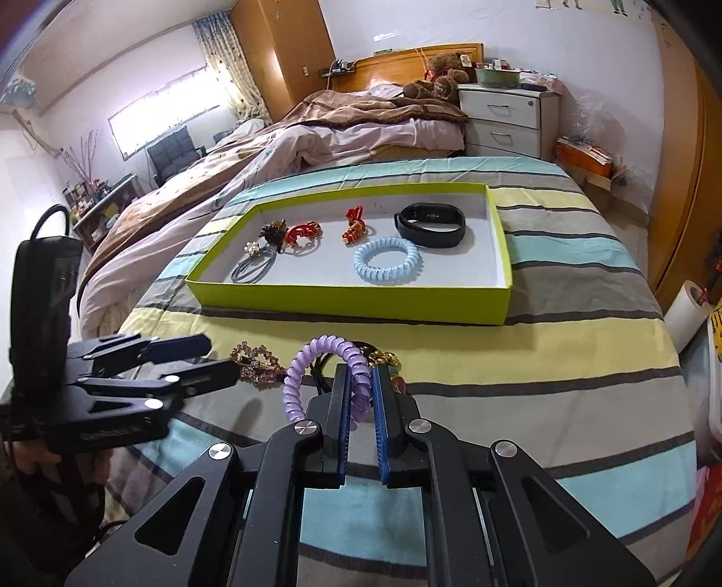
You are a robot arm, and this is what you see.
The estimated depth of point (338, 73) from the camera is 1715 millimeters.
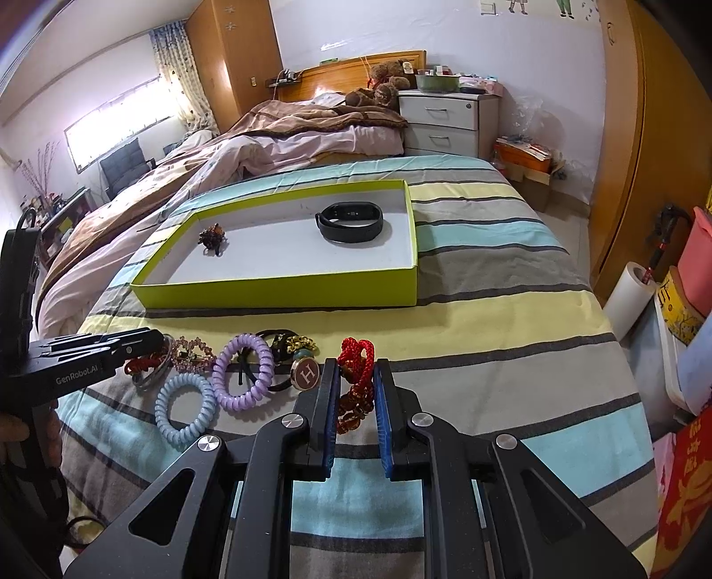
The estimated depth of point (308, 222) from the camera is 288 millimeters.
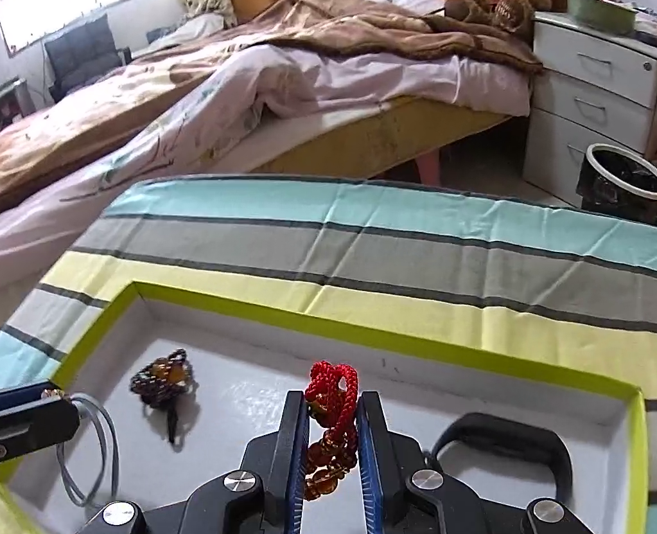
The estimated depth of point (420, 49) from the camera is 867 millimeters.
